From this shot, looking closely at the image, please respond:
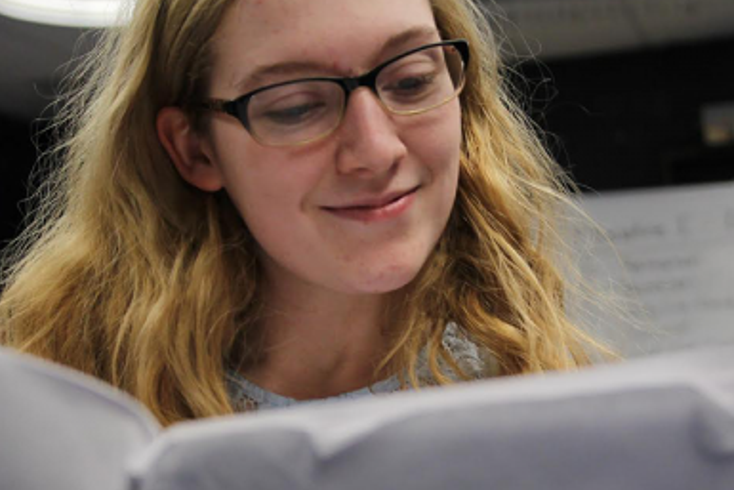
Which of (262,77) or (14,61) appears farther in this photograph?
(14,61)

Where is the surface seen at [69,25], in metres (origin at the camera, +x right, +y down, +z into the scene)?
(-1.18, -0.88, 4.80)

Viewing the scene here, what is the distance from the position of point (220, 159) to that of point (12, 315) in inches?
9.6

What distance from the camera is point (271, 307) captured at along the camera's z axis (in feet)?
3.61

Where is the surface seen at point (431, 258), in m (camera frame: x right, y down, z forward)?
(0.06, 0.01, 1.11)

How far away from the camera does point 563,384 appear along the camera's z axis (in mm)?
493

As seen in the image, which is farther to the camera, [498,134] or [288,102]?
[498,134]

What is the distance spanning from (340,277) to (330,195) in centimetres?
6

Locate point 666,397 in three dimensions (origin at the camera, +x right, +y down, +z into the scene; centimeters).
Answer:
(12, 6, 48)

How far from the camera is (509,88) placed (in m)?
1.49

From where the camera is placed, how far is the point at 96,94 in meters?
1.31

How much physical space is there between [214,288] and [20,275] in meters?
0.21

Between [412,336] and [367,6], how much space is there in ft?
0.97

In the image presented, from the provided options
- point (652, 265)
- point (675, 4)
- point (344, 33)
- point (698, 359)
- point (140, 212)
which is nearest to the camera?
point (698, 359)

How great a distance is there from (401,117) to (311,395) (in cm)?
28

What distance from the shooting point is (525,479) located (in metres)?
0.49

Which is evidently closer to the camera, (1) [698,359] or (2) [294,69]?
(1) [698,359]

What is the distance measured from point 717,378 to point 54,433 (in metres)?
0.28

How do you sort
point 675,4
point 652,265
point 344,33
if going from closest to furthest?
point 344,33
point 652,265
point 675,4

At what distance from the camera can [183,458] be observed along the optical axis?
20.3 inches

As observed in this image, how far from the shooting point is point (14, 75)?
5651 mm

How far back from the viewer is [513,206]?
45.1 inches

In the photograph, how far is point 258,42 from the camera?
0.96 metres
